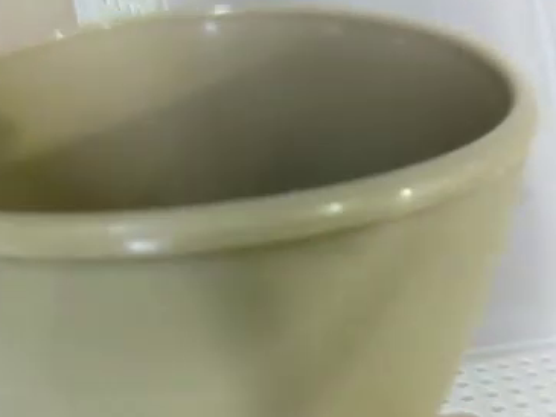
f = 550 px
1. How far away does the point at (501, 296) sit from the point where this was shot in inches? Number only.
10.3
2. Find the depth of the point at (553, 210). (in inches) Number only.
10.2
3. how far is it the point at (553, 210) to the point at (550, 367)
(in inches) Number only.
3.1
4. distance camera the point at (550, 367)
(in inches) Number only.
9.7
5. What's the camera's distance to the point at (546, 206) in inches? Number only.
10.2
